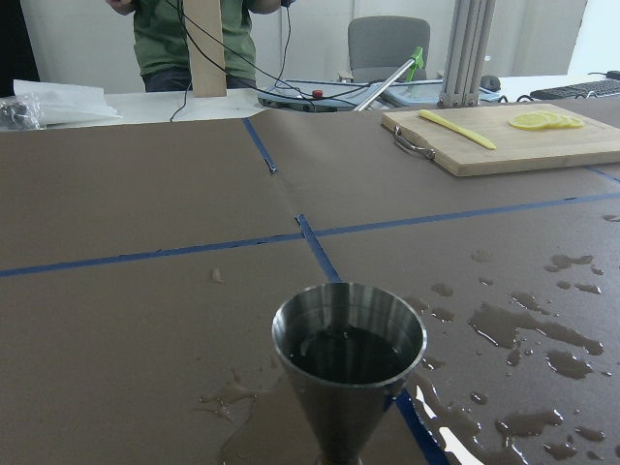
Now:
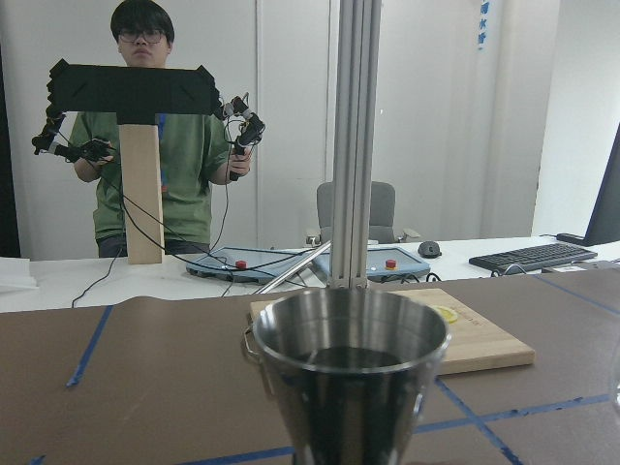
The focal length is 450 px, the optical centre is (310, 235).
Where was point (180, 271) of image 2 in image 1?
[251, 103]
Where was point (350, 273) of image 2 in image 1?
[464, 89]
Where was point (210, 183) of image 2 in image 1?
[251, 13]
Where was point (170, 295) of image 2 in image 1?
hidden
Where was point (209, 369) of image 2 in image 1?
[384, 161]
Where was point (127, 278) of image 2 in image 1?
[203, 108]
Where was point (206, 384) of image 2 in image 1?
[391, 170]
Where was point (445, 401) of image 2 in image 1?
[605, 181]
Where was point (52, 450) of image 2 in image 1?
[304, 212]
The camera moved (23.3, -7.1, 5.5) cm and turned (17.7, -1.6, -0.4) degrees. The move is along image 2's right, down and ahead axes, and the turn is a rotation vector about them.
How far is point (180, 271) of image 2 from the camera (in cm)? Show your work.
Same point in image 1: (251, 103)
Lens distortion: small
Corrected for the turn = (251, 103) rotated by (-17.7, 1.6, 0.4) degrees = (266, 245)
Disparity in x = 266 − 180 = 86 px
Pixels from centre = 266 − 310 = -44 px
Depth = (focal length × move right − pixels from centre × move ahead) / disparity = (450 × 23.3 − (-44) × 5.5) / 86 = (10485 − (-242)) / 86 = 10727 / 86 = 124.7 cm
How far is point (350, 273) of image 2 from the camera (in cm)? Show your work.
Same point in image 1: (464, 89)
Lens distortion: small
Corrected for the turn = (464, 89) rotated by (-17.7, 1.6, 0.4) degrees = (471, 233)
Disparity in x = 471 − 350 = 121 px
Pixels from centre = 471 − 310 = 161 px
Depth = (focal length × move right − pixels from centre × move ahead) / disparity = (450 × 23.3 − 161 × 5.5) / 121 = (10485 − 885.5) / 121 = 9599.5 / 121 = 79.3 cm
